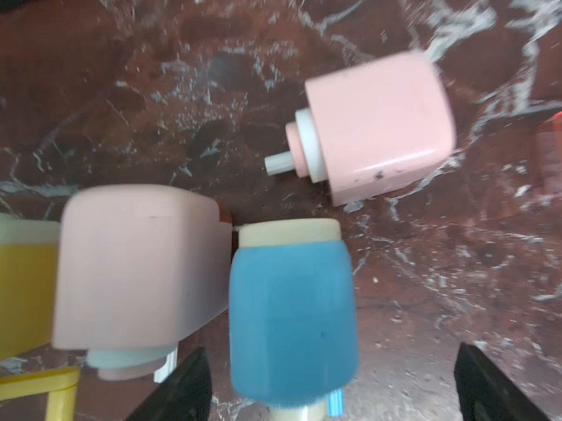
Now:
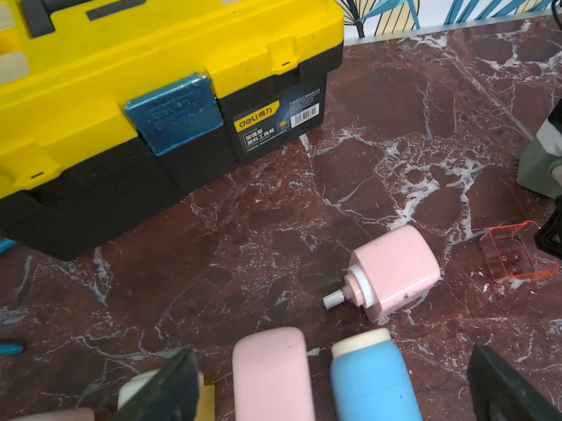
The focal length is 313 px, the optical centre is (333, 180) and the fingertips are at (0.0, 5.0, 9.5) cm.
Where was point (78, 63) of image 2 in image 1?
out of view
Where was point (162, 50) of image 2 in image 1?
out of view
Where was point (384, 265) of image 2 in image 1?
[352, 117]
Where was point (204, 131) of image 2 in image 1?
out of view
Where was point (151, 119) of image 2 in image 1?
out of view
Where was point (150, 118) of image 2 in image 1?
out of view
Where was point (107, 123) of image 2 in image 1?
out of view
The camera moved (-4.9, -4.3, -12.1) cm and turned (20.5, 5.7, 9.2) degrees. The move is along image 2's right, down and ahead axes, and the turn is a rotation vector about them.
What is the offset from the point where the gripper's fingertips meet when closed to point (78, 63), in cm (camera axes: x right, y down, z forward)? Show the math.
Same point in image 1: out of view, so can't triangulate
Depth ≈ 21.8 cm
Right of the camera ≈ -17.8 cm
Down from the camera ≈ -7.7 cm
From the fingertips = (right, down, depth) - fingertips = (-17.8, -7.7, 21.8) - (0.0, 5.0, 9.5) = (-17.8, -12.7, 12.3) cm
Between the fingers? no
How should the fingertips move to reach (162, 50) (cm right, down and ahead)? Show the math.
Same point in image 1: out of view, so can't triangulate
Depth ≈ 23.2 cm
Right of the camera ≈ -12.7 cm
Down from the camera ≈ -9.0 cm
From the fingertips = (right, down, depth) - fingertips = (-12.7, -9.0, 23.2) - (0.0, 5.0, 9.5) = (-12.7, -14.0, 13.7) cm
Between the fingers? no
